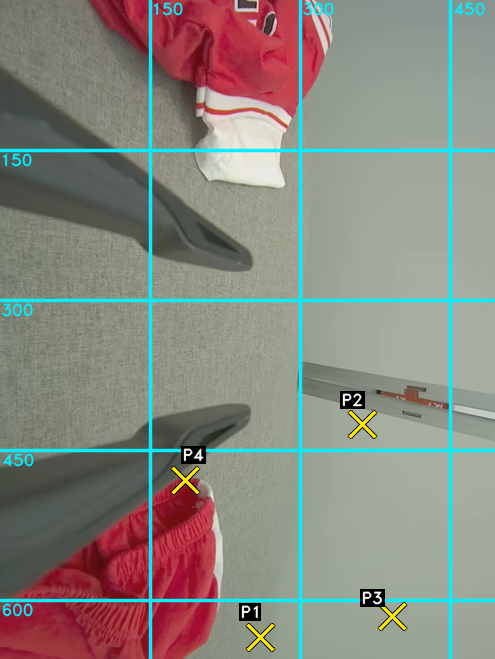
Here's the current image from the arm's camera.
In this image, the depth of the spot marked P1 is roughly 46 cm.
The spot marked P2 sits 70 cm from the camera.
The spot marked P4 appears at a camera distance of 26 cm.
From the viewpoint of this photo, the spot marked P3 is 68 cm away.
